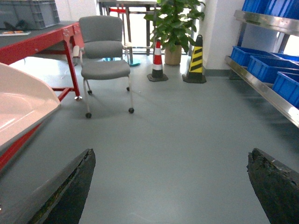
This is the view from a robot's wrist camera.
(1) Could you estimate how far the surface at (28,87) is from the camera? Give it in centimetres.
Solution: Looks like 29.9 centimetres.
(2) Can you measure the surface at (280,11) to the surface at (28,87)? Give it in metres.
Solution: About 2.061 metres apart.
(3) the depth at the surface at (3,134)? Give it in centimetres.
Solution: Roughly 23.2 centimetres from the viewpoint.
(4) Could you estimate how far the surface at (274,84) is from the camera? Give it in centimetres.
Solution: It's 169.9 centimetres away.
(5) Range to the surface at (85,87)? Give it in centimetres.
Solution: Depth: 186.8 centimetres.
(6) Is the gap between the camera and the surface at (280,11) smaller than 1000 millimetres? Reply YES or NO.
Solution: NO
